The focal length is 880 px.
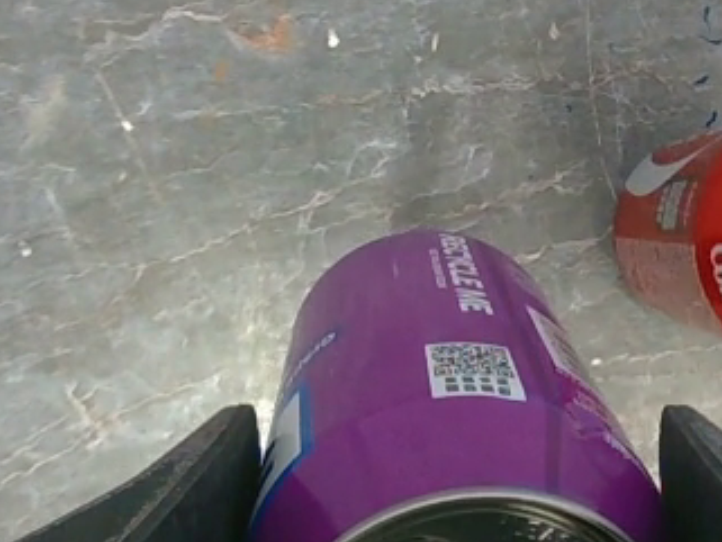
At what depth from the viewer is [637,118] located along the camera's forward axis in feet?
0.94

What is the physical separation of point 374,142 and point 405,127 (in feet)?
0.04

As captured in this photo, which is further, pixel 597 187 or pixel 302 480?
pixel 597 187

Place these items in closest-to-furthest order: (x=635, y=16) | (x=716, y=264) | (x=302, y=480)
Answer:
(x=302, y=480)
(x=716, y=264)
(x=635, y=16)

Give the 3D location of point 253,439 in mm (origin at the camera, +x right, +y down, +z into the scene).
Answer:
(-16, 26, 136)

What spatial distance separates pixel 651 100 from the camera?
0.938 feet

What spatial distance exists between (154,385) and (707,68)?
0.21 metres

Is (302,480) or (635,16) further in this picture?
(635,16)

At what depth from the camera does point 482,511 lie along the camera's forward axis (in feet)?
0.35

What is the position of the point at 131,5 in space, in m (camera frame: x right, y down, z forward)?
(-0.073, -0.085, 0.298)

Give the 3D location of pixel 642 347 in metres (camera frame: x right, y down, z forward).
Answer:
(0.096, 0.026, 0.290)

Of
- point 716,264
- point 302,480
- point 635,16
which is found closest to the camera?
point 302,480

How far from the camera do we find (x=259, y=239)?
299mm

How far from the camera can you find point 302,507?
0.375 ft

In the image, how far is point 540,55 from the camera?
28.8 centimetres

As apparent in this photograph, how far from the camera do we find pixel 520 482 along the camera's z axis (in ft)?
0.35

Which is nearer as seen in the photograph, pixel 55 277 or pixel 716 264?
pixel 716 264

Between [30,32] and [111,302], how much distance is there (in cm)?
9.0

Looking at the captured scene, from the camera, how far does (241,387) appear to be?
0.990 ft

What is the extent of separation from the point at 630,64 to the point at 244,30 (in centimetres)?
12.7

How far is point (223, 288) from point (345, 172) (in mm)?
56

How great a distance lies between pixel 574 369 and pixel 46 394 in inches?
8.65

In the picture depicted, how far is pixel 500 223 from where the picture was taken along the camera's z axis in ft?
0.96
